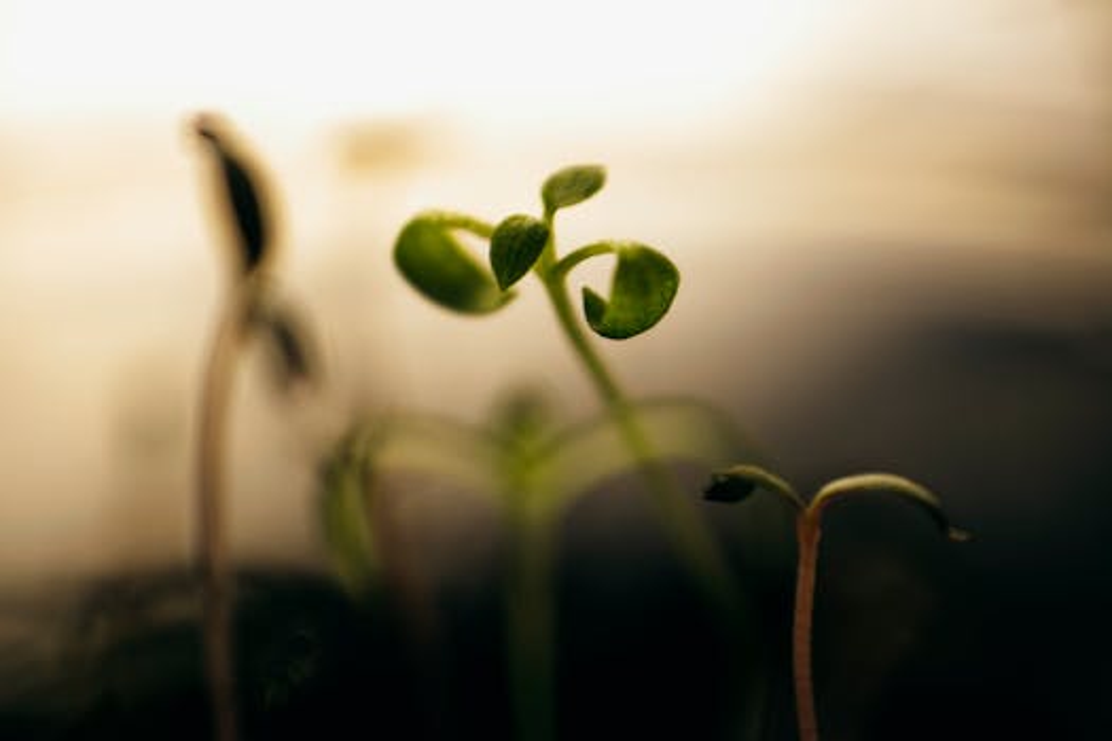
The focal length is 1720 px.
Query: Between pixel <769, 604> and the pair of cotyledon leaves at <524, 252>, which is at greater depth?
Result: pixel <769, 604>
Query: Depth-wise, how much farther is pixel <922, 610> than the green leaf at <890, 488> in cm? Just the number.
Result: 5
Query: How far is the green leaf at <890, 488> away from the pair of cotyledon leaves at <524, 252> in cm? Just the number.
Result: 3
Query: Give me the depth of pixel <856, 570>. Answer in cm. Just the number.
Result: 16
